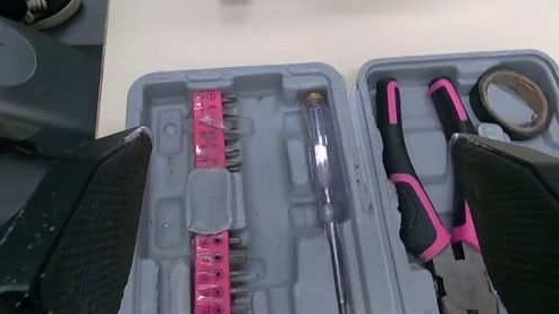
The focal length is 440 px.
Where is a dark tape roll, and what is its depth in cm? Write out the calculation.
Position in the image: (517, 82)
Edge pixels: (477, 82), (548, 125)
Size in the image = sqrt((548 - 477)**2 + (125 - 82)**2) = 83 px
Physical size ~ 4.5 cm
Depth = focal length * physical size / size in the image = 440 * 4.5 / 83 = 23.9 cm
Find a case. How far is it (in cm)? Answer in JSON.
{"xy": [271, 203], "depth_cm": 22.7}
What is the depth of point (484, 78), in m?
0.256
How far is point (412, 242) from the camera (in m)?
0.215
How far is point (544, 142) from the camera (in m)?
0.246
